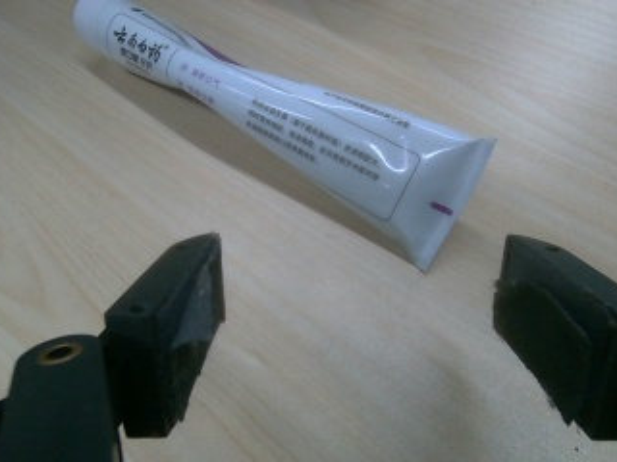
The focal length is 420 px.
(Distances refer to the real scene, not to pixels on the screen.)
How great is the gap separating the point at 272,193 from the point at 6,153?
0.123 meters

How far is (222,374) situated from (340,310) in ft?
0.139

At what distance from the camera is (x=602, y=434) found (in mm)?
69

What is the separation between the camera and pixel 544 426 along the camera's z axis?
11.8 centimetres

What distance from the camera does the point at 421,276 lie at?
0.144m

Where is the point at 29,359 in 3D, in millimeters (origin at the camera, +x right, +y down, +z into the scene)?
(-40, 19, 62)

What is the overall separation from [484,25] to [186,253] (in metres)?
0.203

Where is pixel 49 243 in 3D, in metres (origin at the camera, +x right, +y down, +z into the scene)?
(-0.099, 0.005, 0.162)

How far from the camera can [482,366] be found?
12.7 centimetres

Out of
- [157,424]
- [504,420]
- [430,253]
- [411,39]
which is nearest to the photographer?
[157,424]

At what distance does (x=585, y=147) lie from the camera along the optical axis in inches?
6.59

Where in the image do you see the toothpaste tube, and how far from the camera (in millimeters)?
(299,126), 146 millimeters

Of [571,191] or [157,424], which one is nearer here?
[157,424]

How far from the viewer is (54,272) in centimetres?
15.5

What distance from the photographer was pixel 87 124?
19.4 centimetres

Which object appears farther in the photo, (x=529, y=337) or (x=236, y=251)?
(x=236, y=251)

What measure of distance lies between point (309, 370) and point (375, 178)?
0.214 ft

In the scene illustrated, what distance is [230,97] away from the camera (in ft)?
0.509
